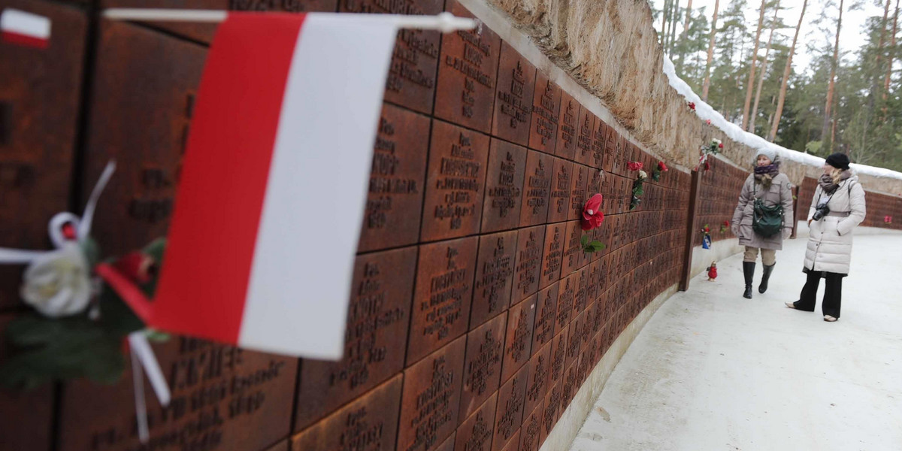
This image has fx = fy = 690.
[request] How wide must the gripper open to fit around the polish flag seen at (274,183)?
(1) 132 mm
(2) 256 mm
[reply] 1
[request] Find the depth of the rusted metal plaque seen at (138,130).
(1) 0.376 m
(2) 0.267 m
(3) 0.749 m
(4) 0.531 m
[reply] 4
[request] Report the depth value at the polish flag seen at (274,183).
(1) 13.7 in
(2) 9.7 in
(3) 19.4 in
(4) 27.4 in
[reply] 3
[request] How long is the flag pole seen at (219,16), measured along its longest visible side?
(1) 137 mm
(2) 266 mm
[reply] 2
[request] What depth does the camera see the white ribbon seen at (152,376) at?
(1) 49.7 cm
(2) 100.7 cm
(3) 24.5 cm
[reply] 1
